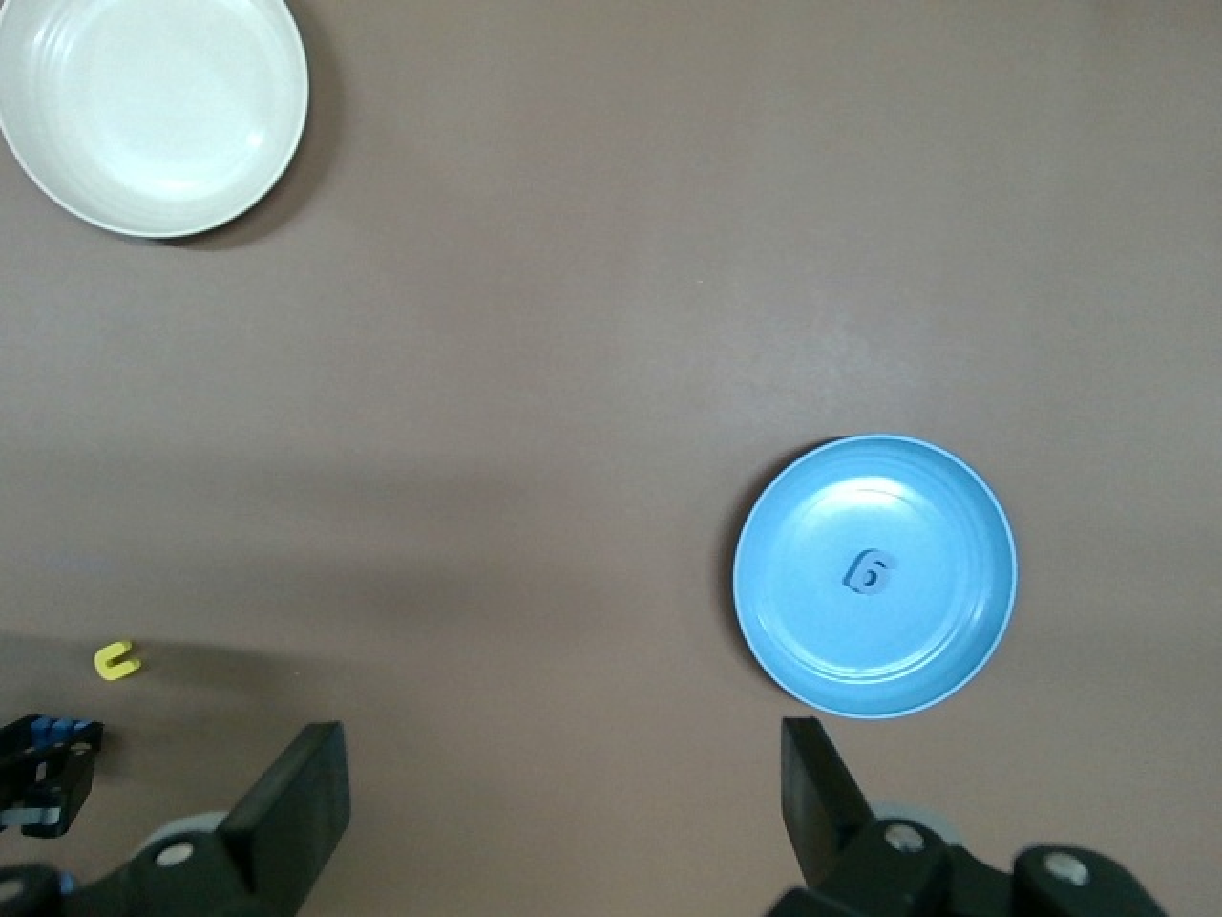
### With respect to the blue plate at <875, 562>, what is the relative position of the cream-white plate at <155, 113> along the camera's left/right, up/down and forward/back axes? I need it in metres.
left: 0.494; up: 0.306; back: 0.025

### With the gripper camera view in mind, would the blue plate at <875, 562> be narrower than 0.4 meters?
yes

